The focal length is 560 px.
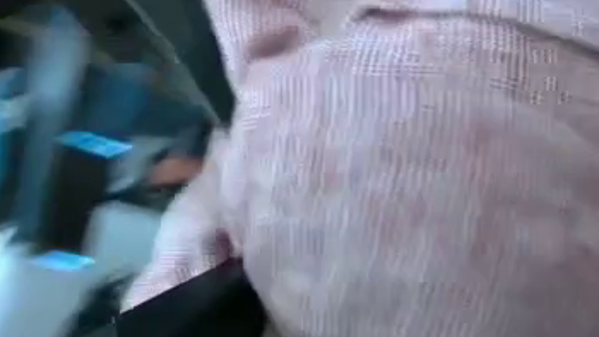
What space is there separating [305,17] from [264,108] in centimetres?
1.8

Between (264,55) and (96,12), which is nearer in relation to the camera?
(264,55)

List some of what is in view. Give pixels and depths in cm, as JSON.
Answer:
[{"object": "pink shirt", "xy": [344, 298], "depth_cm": 7.7}]

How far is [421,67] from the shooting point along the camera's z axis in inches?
3.05

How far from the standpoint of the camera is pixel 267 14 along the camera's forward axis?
0.090 m

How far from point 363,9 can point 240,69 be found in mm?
22

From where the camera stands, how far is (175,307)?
8.2 centimetres

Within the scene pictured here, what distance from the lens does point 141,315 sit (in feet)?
0.263

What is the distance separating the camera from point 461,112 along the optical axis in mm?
75

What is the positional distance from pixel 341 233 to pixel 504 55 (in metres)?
0.034

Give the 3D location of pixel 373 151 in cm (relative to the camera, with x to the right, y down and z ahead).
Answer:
(1.1, -0.2, 7.7)

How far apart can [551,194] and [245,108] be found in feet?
0.154

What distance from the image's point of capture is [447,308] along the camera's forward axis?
0.073 metres

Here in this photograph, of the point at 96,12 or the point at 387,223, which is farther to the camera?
the point at 96,12

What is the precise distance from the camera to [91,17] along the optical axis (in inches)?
5.14

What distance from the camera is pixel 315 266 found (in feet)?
0.258

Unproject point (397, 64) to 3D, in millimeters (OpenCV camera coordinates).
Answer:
(14, -15, 78)
